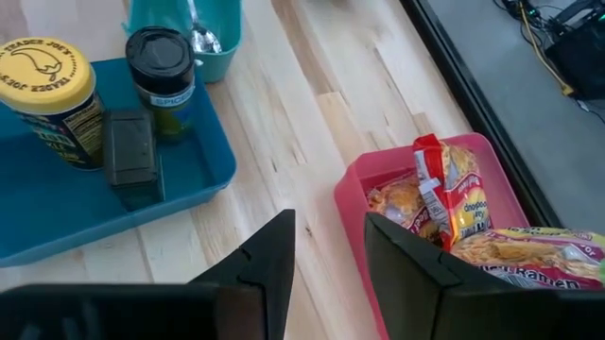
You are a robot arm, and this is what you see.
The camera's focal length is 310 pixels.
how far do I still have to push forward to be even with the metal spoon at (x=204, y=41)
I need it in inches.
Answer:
Roughly 10.1 in
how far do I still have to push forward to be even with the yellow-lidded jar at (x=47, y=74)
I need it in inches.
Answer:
Roughly 3.5 in
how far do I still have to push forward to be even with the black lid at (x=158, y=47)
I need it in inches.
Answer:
Roughly 5.2 in
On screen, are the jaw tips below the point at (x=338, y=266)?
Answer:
No
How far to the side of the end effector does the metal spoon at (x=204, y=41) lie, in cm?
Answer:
Left: 11.5 cm
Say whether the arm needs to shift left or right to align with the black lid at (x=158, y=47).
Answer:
Left
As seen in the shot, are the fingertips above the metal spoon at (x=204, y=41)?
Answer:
No
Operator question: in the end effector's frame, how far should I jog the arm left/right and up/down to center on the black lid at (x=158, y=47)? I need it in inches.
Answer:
Left: 4.4 in / up: 2.4 in
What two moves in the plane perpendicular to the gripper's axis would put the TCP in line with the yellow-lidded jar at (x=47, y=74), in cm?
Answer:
Left: 15.8 cm / up: 4.6 cm
